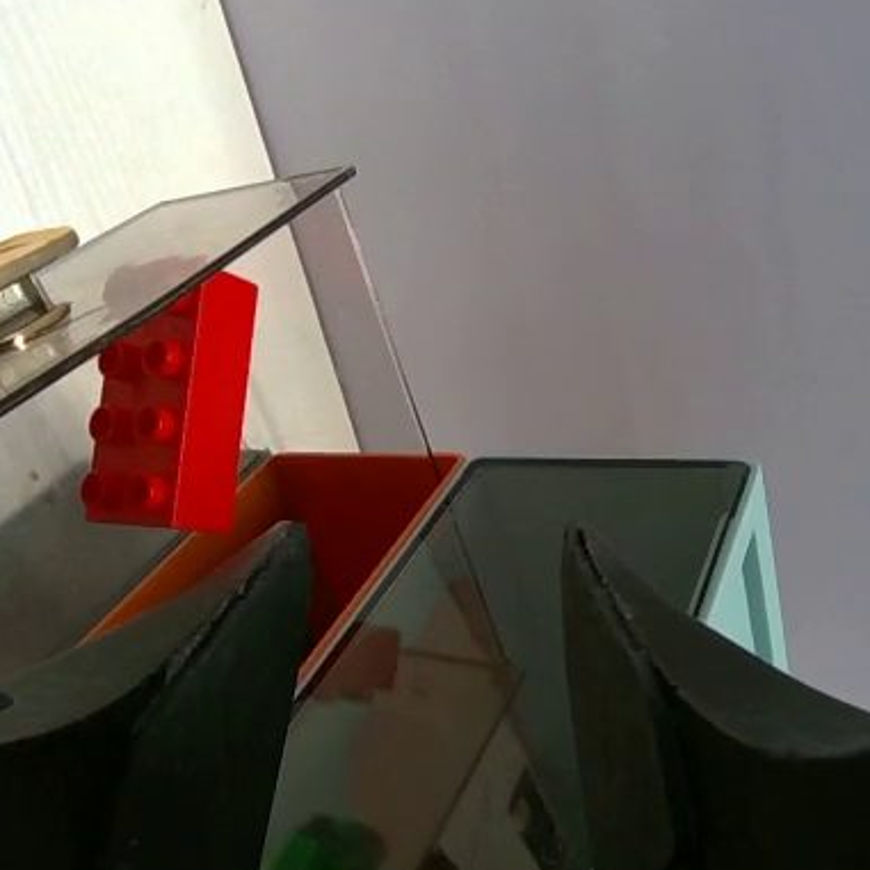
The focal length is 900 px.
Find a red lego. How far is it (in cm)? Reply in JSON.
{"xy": [167, 416], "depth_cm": 20.7}
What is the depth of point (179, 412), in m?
0.208
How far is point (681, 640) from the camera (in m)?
0.096
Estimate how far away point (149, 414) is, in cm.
20.6
